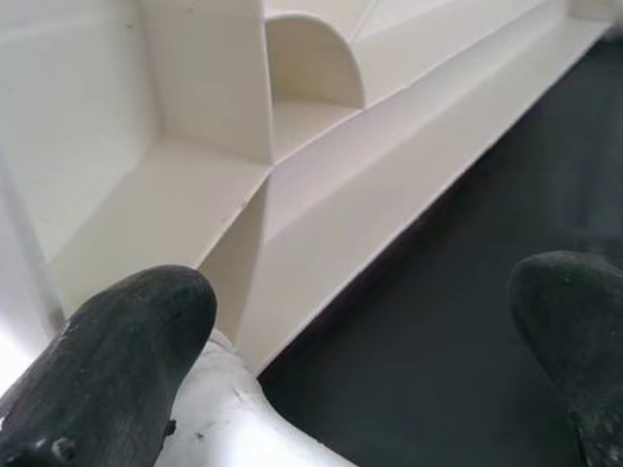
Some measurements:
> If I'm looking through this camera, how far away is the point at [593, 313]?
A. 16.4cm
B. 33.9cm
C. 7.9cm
C
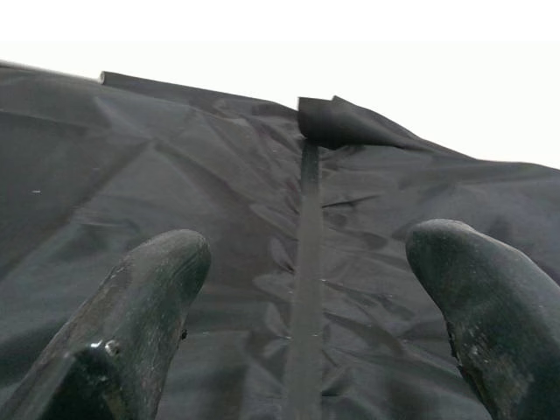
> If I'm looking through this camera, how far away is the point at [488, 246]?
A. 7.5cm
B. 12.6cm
A
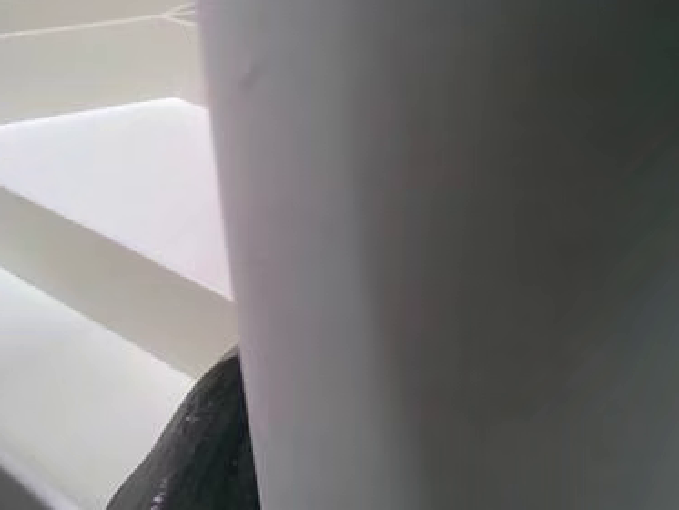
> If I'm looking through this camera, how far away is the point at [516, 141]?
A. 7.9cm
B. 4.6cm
B
